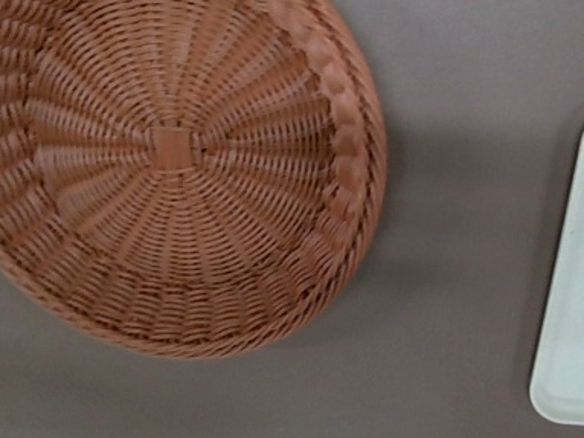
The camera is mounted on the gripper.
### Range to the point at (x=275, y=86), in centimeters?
41

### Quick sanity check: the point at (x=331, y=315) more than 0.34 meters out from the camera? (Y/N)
Y

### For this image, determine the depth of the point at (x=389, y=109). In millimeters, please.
412

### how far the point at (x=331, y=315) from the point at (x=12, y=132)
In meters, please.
0.26

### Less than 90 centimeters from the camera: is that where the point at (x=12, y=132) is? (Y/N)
Y

